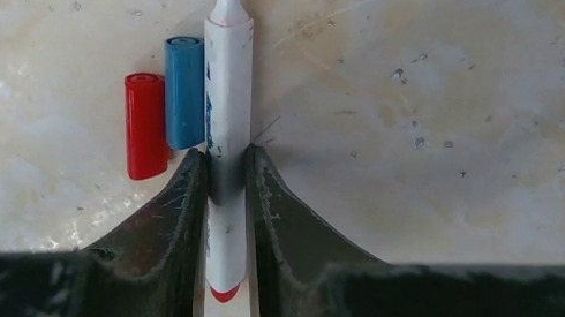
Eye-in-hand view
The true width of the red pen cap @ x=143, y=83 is 1.1 centimetres.
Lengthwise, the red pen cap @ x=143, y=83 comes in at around 3.3 centimetres.
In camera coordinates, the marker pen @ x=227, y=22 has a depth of 12.6 centimetres.
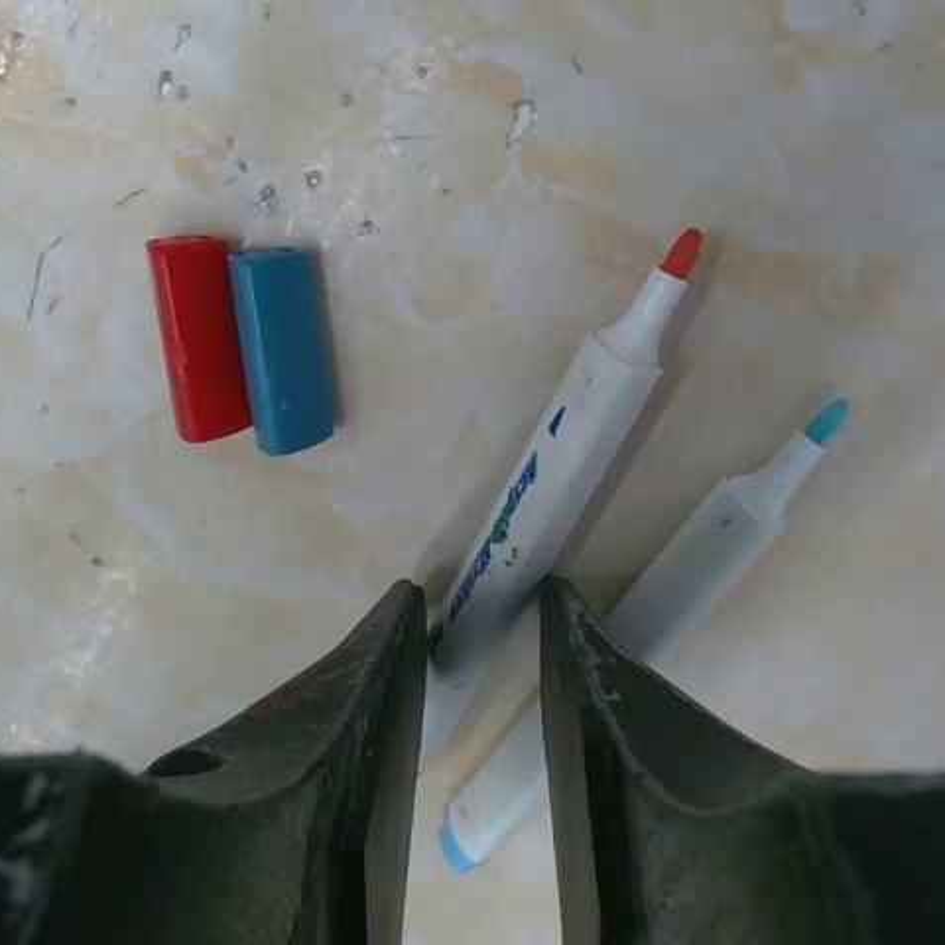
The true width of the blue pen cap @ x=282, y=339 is 1.3 centimetres.
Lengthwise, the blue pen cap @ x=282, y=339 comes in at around 3.1 centimetres.
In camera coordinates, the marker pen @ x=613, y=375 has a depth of 12.3 centimetres.
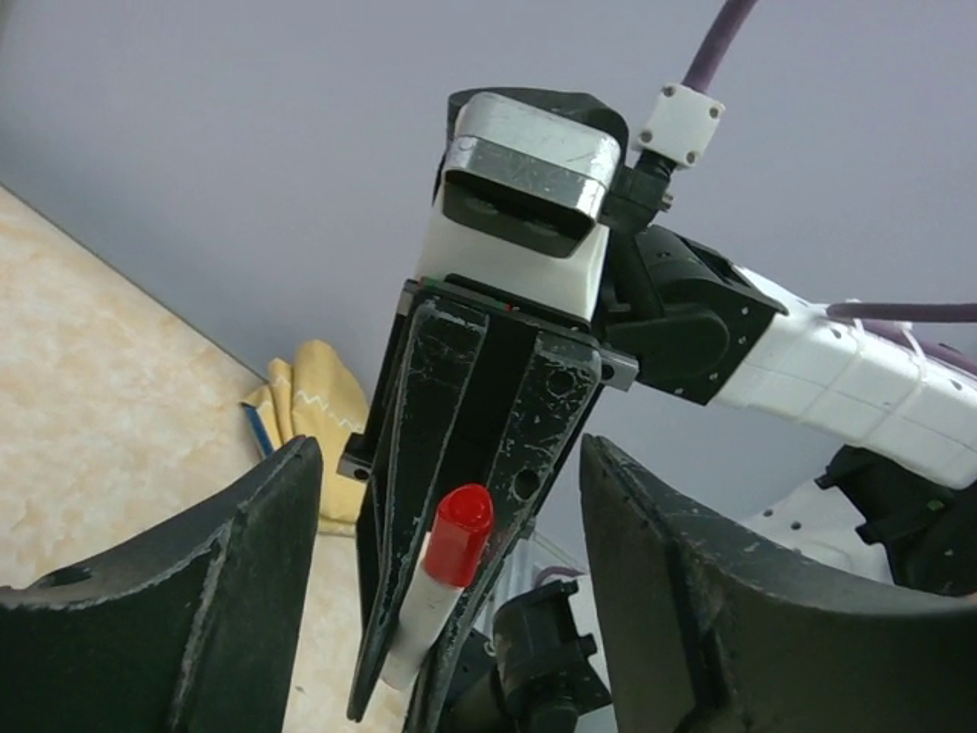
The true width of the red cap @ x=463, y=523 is 1.2 centimetres.
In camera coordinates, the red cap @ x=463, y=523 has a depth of 14.4 centimetres.
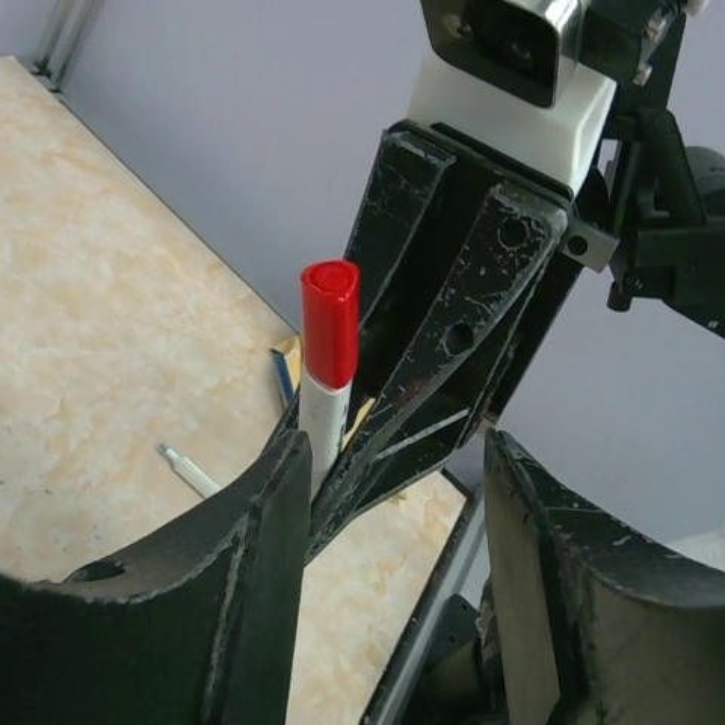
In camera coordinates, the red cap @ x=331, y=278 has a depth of 13.7 centimetres.
